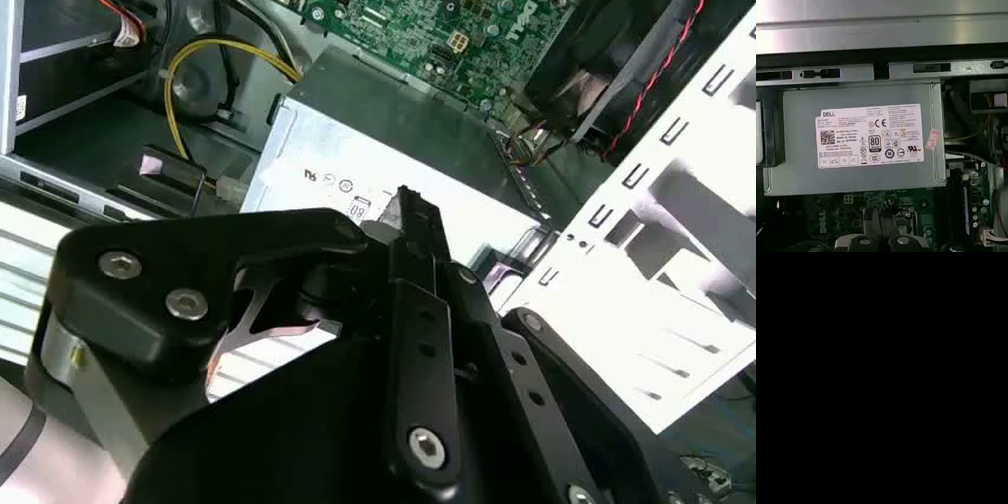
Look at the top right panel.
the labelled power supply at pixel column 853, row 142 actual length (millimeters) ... 106
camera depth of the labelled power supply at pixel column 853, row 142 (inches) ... 8.8
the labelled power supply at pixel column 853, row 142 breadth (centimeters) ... 7.5
